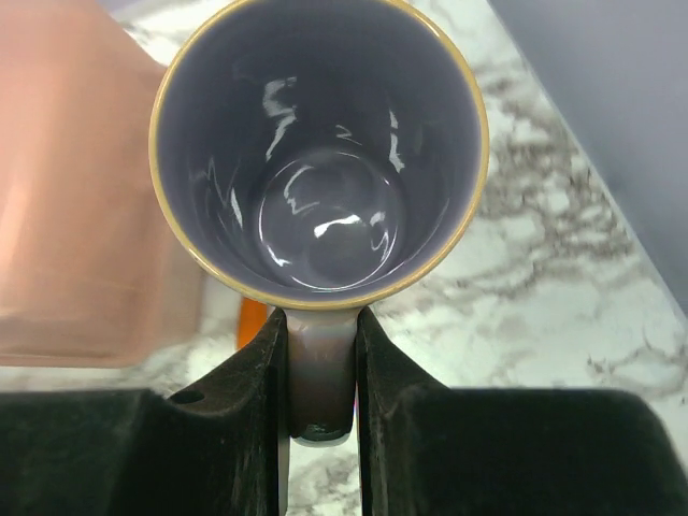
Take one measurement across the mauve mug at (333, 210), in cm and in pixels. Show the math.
Real size ≈ 7.9 cm
Edge pixels: (154, 108), (432, 267)
Size in pixels = √((432 - 154)² + (267 - 108)²) = 320 px
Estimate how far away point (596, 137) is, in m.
0.396
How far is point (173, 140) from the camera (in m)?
0.109
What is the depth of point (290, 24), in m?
0.110
